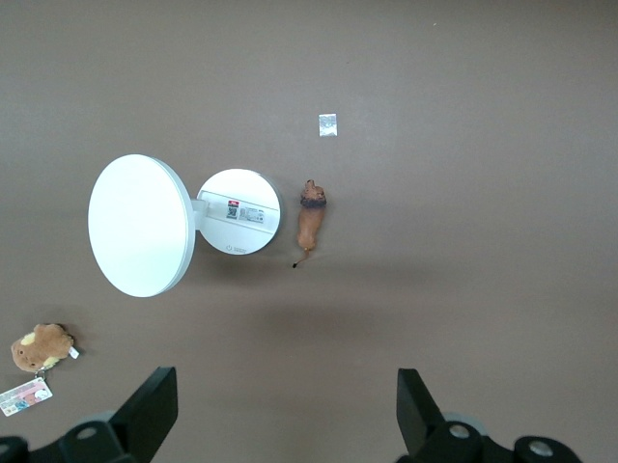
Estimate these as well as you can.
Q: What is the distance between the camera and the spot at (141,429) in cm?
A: Approximately 11.9 centimetres.
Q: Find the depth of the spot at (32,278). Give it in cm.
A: I'd estimate 56.4 centimetres.
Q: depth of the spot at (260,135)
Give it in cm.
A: Close to 52.3 centimetres.
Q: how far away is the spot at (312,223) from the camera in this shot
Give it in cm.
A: It's about 47.9 centimetres away.
